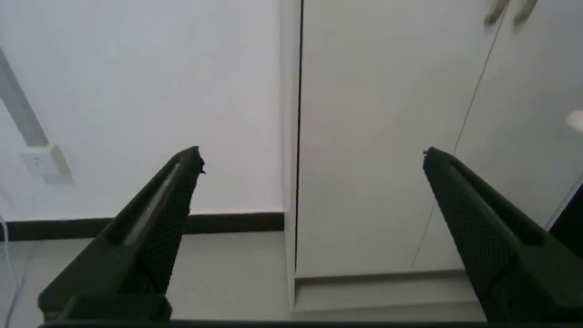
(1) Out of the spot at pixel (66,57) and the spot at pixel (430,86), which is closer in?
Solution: The spot at pixel (430,86).
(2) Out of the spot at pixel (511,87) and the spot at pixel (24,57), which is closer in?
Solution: The spot at pixel (511,87).
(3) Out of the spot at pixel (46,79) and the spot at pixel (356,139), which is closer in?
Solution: The spot at pixel (356,139).
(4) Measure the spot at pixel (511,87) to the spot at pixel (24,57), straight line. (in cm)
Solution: About 77.2 cm.
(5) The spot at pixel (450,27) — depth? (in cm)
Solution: About 32.3 cm.
